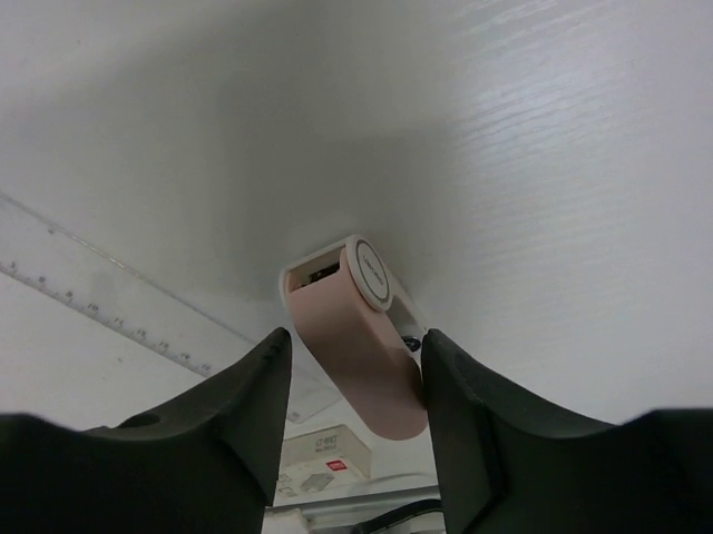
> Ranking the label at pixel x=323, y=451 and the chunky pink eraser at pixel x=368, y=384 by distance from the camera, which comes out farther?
The label is further away.
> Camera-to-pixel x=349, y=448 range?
Roughly 21.0 cm from the viewpoint.
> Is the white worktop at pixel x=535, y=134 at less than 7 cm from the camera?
no
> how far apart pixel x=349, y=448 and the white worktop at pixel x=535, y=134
16.2 cm or so.
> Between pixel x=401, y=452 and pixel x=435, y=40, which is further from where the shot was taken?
It's pixel x=401, y=452.
